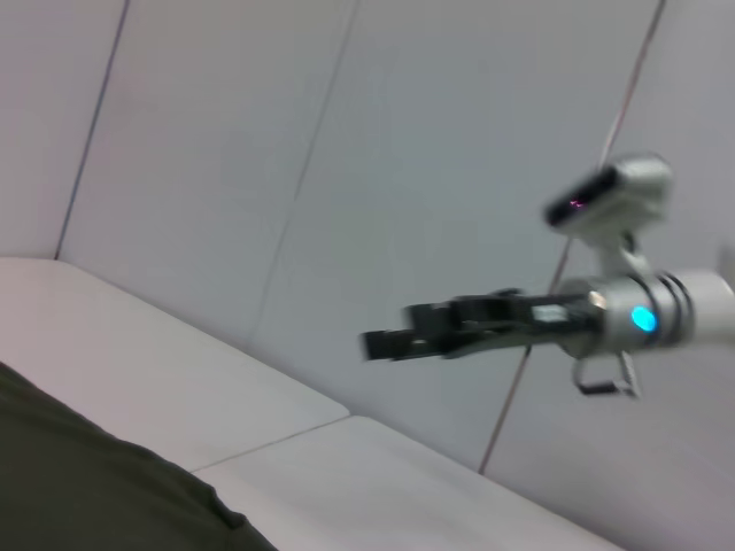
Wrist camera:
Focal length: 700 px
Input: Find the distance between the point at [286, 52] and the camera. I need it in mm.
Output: around 947 millimeters
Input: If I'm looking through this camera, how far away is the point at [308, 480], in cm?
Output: around 66.1 centimeters
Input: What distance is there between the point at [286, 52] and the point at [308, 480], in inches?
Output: around 22.6 inches
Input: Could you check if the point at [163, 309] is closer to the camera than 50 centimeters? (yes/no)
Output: no
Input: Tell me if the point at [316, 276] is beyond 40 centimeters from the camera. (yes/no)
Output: yes
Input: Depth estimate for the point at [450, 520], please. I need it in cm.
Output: around 68.4 centimeters
